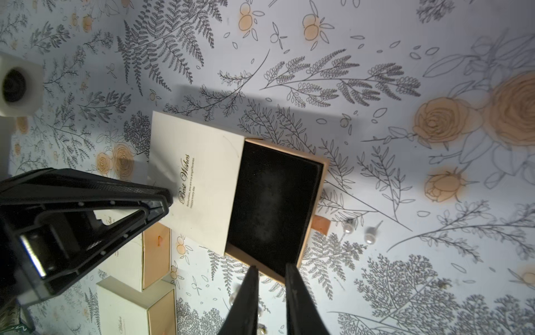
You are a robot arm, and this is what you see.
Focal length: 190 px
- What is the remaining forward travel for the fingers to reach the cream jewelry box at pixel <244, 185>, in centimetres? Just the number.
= 6.2
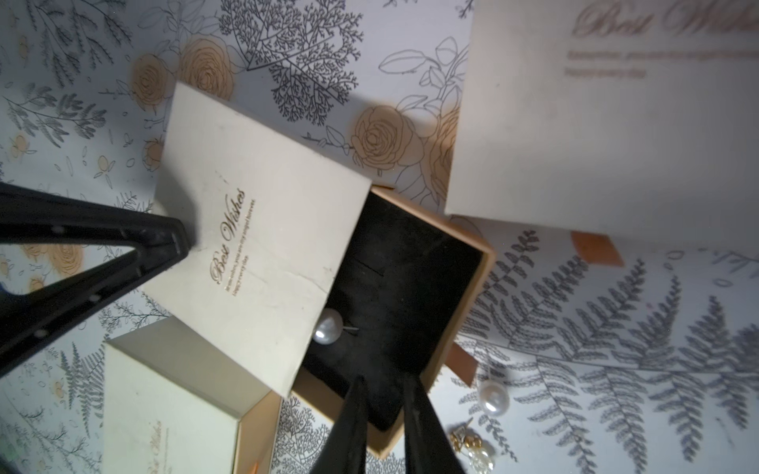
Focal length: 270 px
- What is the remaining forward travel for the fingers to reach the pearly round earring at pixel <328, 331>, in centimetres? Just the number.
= 1.9
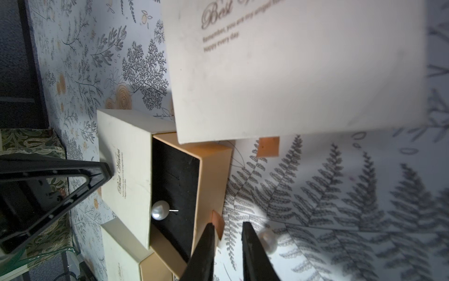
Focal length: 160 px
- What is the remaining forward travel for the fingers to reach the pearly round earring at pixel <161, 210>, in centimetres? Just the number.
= 2.2
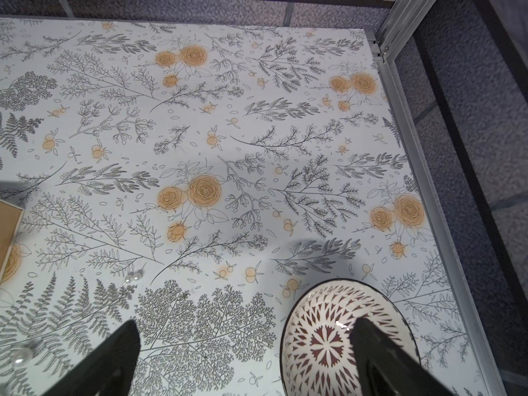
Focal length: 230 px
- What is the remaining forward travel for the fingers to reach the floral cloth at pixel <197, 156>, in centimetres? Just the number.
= 21.7
